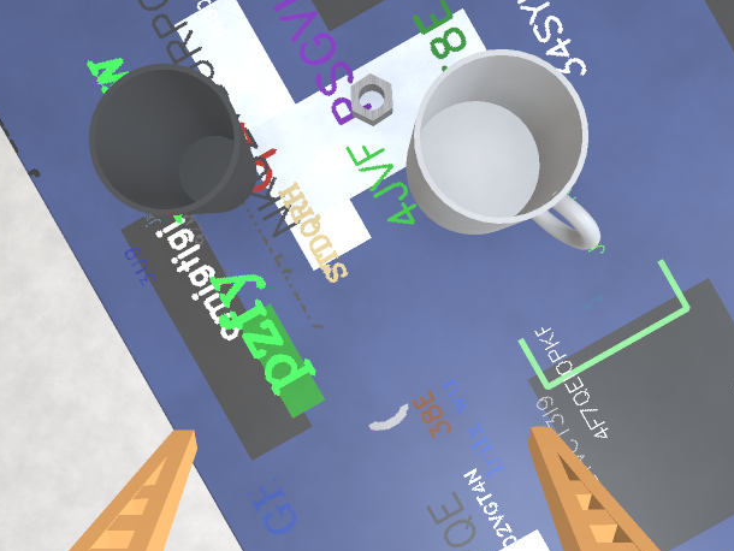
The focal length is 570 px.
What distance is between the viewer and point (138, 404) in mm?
1195

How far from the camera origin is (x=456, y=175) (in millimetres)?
366

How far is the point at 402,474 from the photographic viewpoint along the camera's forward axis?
37.1 centimetres

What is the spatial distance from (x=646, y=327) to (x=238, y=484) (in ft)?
0.926

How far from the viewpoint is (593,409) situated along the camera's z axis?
1.210 feet

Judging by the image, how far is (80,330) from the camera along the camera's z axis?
119.7 centimetres

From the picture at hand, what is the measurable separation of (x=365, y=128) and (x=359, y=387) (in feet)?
0.551

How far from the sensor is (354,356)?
372mm

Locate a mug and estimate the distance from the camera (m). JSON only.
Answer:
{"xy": [501, 148], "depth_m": 0.366}

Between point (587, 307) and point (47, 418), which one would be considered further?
point (47, 418)

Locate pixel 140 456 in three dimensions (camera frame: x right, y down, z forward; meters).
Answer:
(-0.471, 0.376, 1.195)

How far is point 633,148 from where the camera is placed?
0.368 meters

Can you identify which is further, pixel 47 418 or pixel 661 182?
pixel 47 418

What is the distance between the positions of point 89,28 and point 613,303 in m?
0.382

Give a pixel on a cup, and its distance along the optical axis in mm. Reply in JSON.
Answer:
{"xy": [171, 143], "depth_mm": 351}

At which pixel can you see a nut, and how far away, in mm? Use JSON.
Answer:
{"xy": [377, 87], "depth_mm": 361}

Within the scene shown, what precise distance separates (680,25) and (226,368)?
1.200 feet

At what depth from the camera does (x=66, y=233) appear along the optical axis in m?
0.375

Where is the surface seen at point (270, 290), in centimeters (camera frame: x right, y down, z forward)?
(-6.3, 1.0, 37.3)
